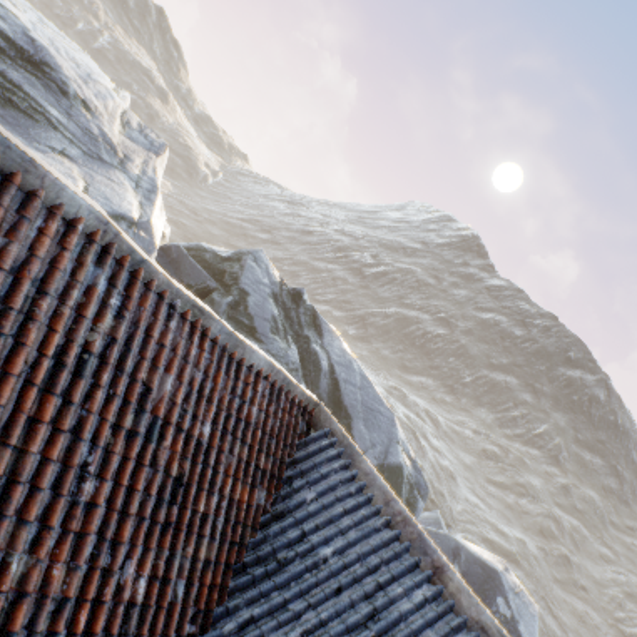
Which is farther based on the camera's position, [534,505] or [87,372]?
[534,505]

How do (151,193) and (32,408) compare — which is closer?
(32,408)

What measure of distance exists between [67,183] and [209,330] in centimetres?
211

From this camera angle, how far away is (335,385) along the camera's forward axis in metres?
23.0

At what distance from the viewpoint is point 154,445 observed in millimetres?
4952

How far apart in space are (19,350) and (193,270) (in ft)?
63.9

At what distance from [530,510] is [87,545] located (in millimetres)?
66742

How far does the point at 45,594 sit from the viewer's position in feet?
12.5

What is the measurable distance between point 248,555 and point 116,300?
10.9 ft

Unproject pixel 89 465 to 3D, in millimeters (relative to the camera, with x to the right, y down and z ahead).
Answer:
(-1811, 1165, 4229)

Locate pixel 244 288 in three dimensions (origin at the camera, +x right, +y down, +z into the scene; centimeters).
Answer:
(-312, -127, 2268)

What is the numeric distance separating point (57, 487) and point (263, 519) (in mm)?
2954

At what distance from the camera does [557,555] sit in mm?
56227

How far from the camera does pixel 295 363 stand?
21923 mm

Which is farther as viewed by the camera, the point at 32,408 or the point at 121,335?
the point at 121,335

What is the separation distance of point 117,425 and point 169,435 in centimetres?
63

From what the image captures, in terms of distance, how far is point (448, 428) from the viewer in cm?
7036

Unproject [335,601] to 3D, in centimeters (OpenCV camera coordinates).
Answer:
(18, 304, 576)

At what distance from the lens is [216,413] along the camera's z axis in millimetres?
5820

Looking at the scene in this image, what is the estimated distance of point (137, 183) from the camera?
20.0m

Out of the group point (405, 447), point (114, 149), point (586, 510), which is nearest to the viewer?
point (114, 149)

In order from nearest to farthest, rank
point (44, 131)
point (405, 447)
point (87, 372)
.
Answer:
1. point (87, 372)
2. point (44, 131)
3. point (405, 447)

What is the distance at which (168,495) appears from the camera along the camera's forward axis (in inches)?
197
